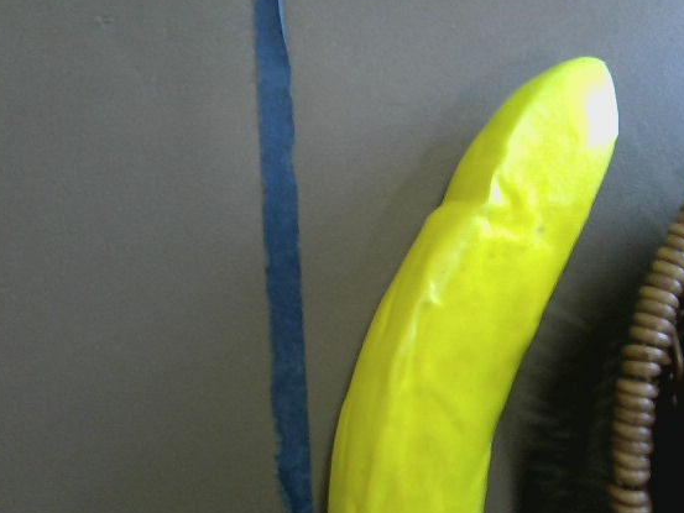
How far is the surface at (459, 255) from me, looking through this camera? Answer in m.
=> 0.137
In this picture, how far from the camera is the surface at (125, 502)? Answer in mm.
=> 152
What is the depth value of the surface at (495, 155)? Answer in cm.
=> 14.3
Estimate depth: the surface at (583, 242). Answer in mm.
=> 180
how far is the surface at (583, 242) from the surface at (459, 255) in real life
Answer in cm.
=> 6.4
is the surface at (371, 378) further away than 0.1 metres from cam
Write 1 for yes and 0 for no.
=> 1
